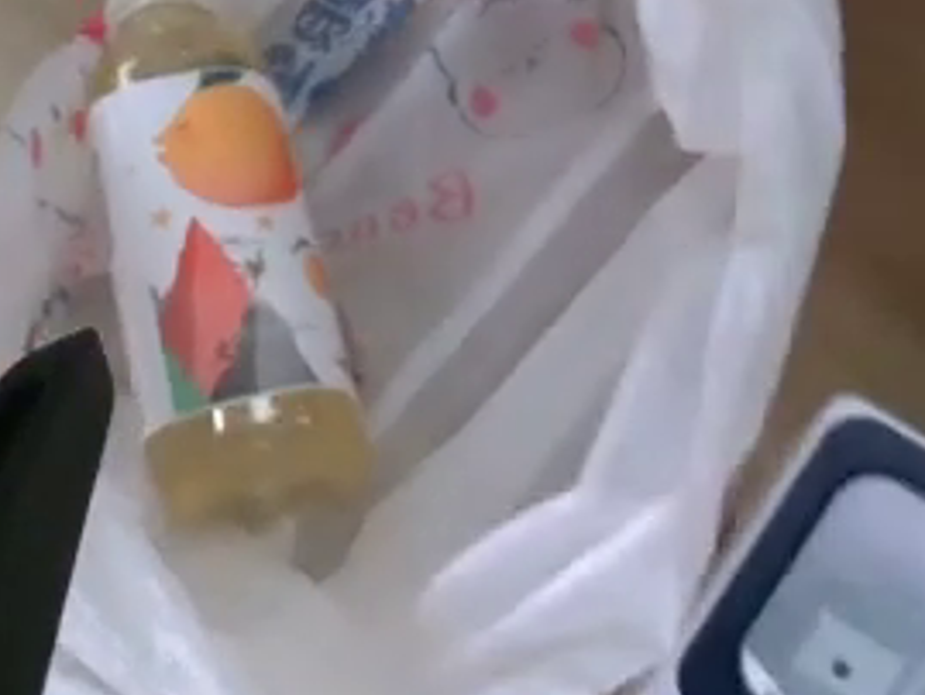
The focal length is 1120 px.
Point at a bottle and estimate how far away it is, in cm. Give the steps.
Location: (235, 335)
Endpoints: (113, 268), (308, 223)
Size in the image = sqrt((308 - 113)**2 + (268 - 223)**2) = 200 px
Real size ~ 5.6 cm
Depth = focal length * real size / size in the image = 1120 * 5.6 / 200 = 31.4 cm
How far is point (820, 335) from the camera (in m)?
0.370
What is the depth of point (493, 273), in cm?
36.3
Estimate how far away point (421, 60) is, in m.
0.381
